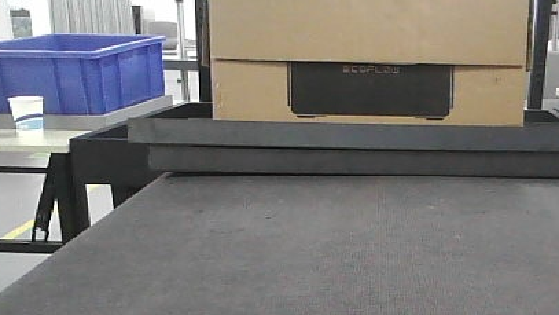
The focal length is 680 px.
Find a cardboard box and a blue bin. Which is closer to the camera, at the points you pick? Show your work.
Cardboard box: pixel (371, 47), depth ≈ 95.9 cm
Blue bin: pixel (61, 73), depth ≈ 149.1 cm
Compare the depths: 95.9 < 149.1
Closer to the camera: cardboard box
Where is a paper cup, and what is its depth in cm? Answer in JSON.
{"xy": [26, 110], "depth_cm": 142.8}
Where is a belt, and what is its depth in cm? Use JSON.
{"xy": [397, 268], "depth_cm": 64.2}
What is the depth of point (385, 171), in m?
0.99
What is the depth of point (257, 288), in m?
0.60
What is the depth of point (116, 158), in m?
1.35
